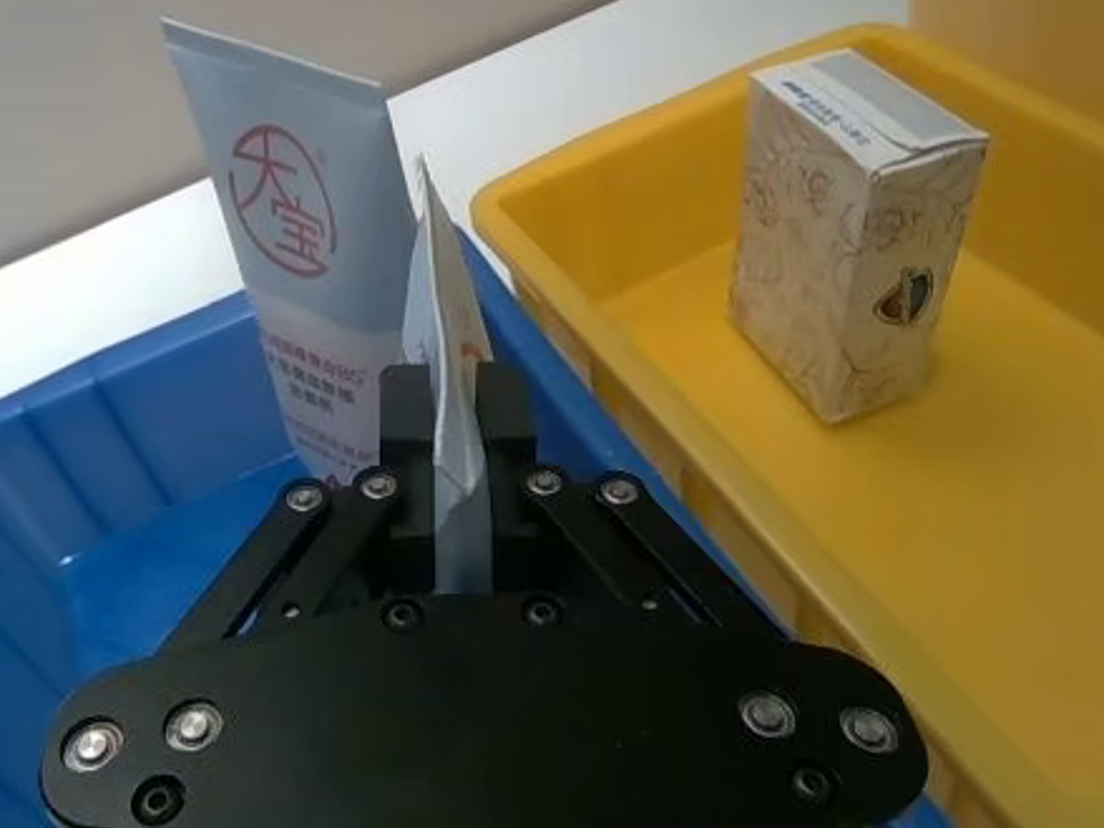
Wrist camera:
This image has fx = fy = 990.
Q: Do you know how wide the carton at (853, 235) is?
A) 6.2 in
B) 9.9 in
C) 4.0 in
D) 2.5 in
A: D)
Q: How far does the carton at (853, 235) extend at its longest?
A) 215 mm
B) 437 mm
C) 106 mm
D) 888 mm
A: C)
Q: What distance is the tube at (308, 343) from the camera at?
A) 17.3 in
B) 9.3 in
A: B)
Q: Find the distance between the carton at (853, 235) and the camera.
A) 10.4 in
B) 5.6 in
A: A)
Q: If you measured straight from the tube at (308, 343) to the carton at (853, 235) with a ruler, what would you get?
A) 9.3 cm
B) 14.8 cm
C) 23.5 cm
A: B)
